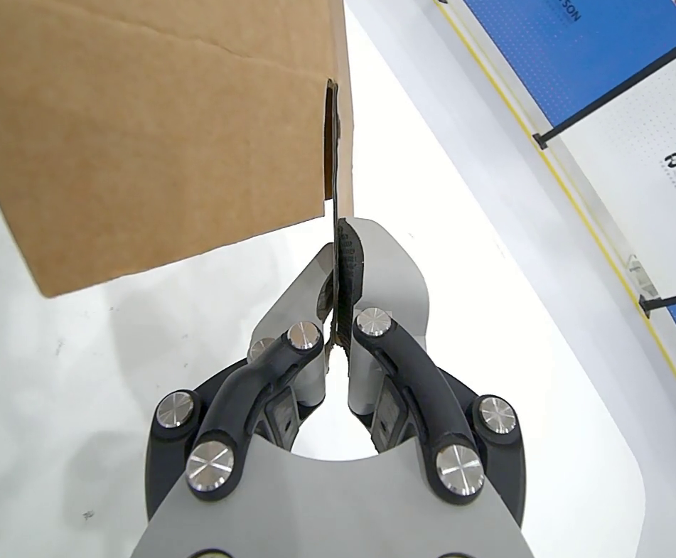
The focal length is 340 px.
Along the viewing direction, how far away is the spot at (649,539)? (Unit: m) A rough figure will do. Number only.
1.55
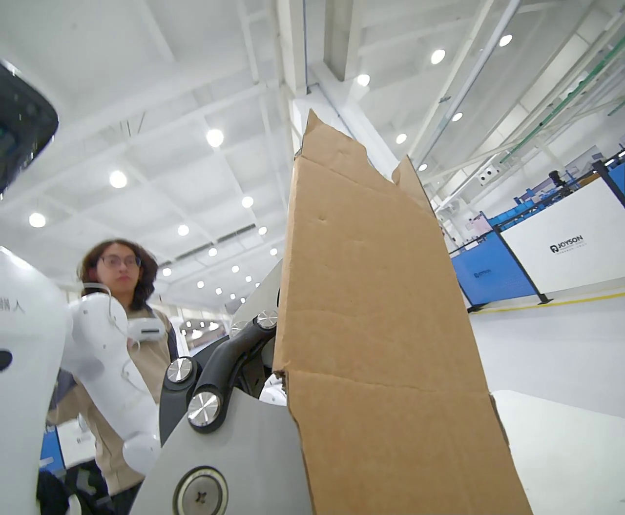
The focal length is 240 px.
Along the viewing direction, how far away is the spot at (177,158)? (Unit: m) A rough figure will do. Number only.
3.72
